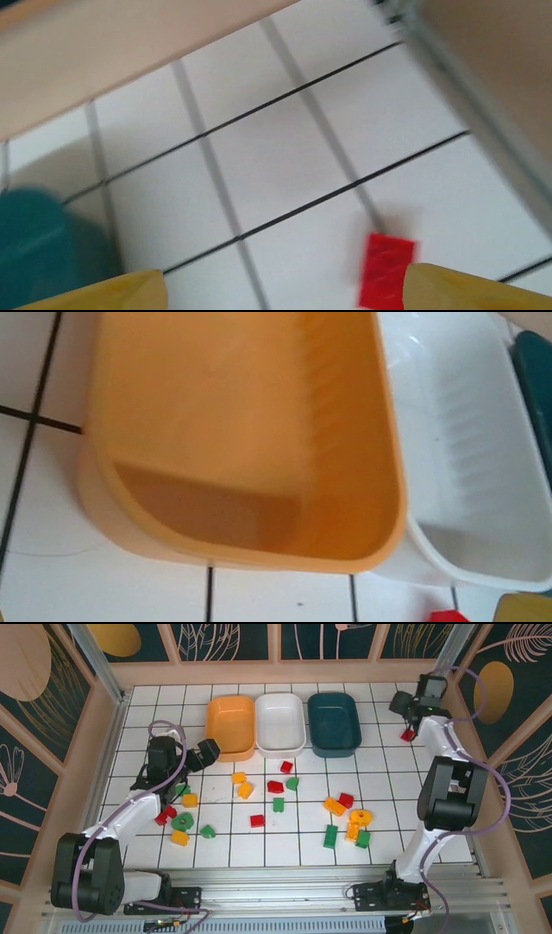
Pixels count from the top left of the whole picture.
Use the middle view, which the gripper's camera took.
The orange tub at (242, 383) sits 0.312 m from the camera.
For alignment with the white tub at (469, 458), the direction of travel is right.
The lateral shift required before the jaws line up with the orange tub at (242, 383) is 0.001 m to the left.
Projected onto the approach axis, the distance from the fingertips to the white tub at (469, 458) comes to 0.288 m.
